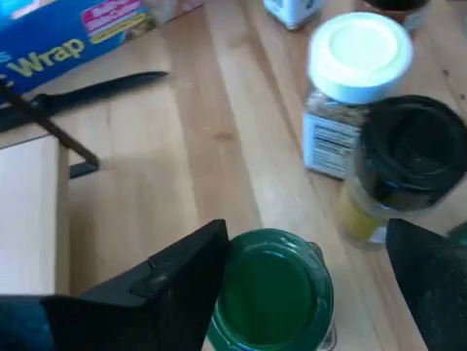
Tell me how far into the scene the black-lid jar at <416, 151> sits, measured from the camera.
Answer:
12.2 cm
How far are you from the white-lid jar at <360, 59>? Measure from the fingertips.
Answer:
8.1 cm
Quick one: depth of the green-lid spice jar at <272, 302>?
Answer:
9.6 cm
